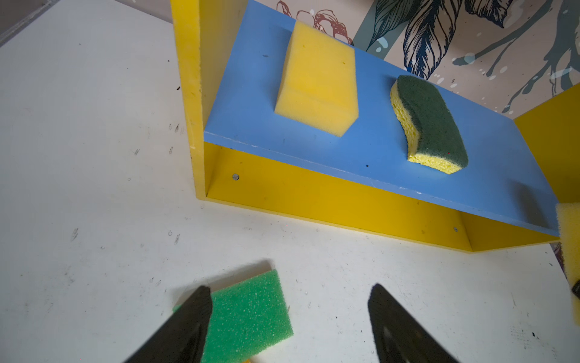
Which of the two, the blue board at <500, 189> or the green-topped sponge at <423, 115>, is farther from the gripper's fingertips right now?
blue board
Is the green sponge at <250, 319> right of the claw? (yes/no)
No.
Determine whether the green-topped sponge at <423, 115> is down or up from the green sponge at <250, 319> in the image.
up
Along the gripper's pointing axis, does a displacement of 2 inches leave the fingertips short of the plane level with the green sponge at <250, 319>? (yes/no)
Yes.
